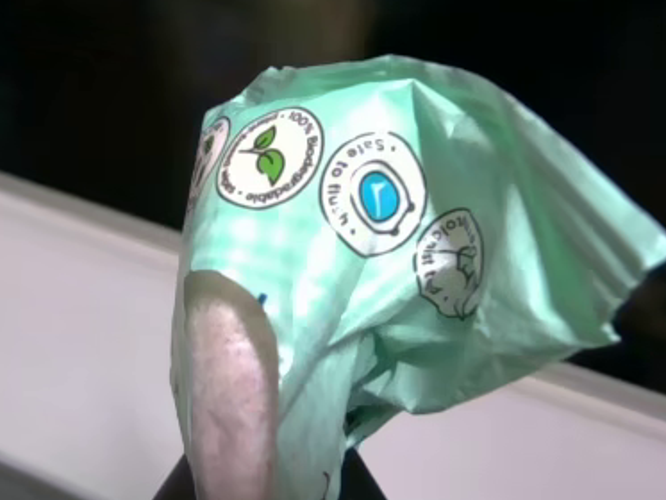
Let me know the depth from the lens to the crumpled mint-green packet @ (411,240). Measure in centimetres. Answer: 8.0 centimetres
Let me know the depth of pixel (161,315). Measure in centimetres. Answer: 55.2 centimetres
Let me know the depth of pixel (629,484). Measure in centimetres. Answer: 52.2 centimetres
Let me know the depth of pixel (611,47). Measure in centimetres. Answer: 49.6 centimetres
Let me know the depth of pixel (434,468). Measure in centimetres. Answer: 54.0 centimetres
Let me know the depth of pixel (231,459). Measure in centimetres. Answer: 6.7 centimetres
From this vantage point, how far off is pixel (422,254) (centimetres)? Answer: 8.1 centimetres
